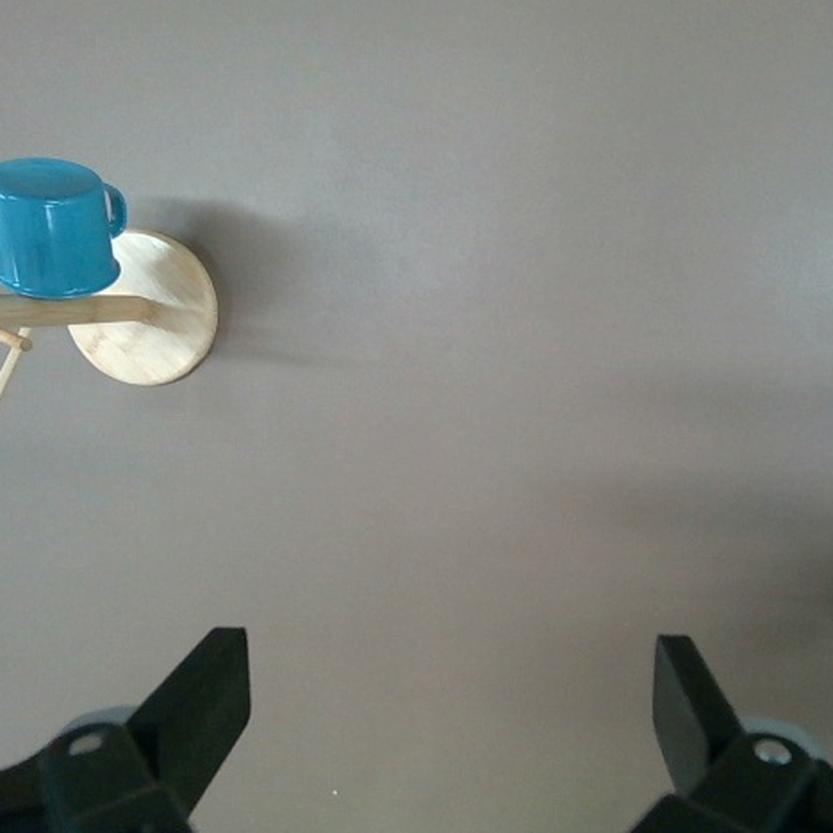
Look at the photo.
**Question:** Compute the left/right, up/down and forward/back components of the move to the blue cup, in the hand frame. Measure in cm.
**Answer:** left 26.5; up 15.5; forward 27.7

